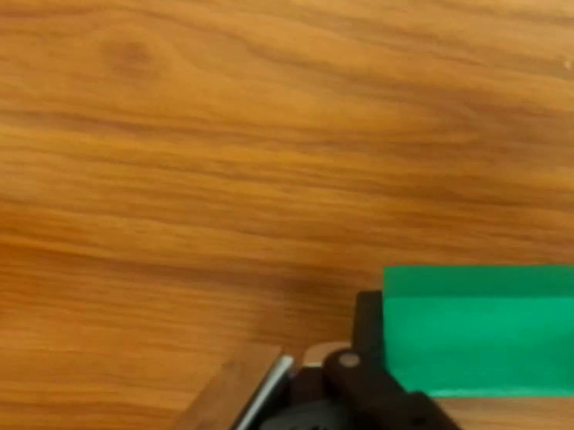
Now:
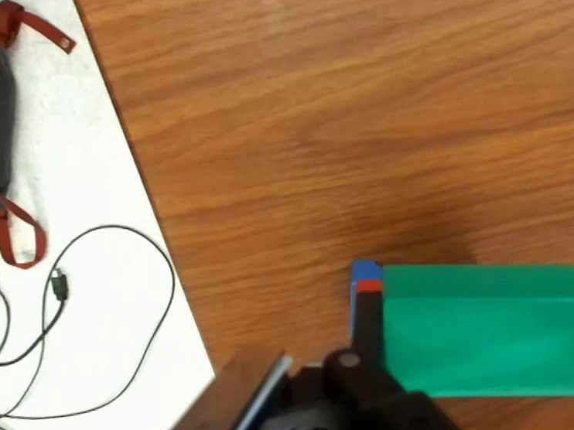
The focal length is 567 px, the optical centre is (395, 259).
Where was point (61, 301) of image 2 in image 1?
out of view
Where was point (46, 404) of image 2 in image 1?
out of view
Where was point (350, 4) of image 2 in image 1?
out of view
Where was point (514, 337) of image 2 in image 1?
moved
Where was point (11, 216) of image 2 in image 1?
out of view
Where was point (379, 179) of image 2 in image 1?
out of view
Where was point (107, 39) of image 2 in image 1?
out of view
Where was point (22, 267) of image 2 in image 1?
out of view
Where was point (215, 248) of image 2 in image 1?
out of view
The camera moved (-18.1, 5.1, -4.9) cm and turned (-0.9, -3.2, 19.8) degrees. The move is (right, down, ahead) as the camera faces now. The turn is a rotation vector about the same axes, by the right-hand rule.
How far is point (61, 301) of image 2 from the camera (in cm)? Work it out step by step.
In image 1: out of view, so can't triangulate
Depth by eye ≈ 100.4 cm
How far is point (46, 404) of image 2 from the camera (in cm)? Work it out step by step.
In image 1: out of view, so can't triangulate
Depth by eye ≈ 106.3 cm
